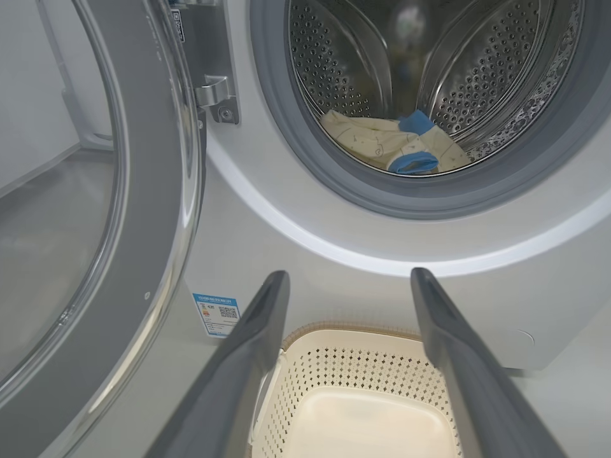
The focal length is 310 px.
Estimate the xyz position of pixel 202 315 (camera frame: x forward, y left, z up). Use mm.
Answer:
(438, 136, -115)

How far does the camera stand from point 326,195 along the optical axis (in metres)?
0.305

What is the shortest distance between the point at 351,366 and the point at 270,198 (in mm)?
240

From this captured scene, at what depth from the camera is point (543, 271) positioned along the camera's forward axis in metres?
0.309

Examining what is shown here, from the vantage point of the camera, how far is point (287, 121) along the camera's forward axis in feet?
0.862

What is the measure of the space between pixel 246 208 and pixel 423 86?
0.375m

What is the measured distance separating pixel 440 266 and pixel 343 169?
0.524 feet

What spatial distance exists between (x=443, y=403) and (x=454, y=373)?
1.282 ft

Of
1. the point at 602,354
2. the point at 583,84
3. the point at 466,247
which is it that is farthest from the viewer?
the point at 602,354

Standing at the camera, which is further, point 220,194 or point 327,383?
point 327,383

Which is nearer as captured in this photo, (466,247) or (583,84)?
(583,84)

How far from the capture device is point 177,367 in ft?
1.557

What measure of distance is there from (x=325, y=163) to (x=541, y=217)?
221mm

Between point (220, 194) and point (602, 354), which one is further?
point (602, 354)

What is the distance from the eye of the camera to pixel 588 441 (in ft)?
1.246

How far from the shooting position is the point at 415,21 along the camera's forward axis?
441 mm

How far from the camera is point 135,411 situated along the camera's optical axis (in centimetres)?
43.1

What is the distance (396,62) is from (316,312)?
40.0 cm

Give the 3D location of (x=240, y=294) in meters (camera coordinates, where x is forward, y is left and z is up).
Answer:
(0.389, 0.076, -0.078)

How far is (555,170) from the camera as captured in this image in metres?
0.257

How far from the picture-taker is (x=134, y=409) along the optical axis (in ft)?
1.422

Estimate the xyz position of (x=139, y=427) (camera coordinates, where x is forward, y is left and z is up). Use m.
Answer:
(0.416, 0.207, -0.249)

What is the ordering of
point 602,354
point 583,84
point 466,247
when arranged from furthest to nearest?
point 602,354
point 466,247
point 583,84
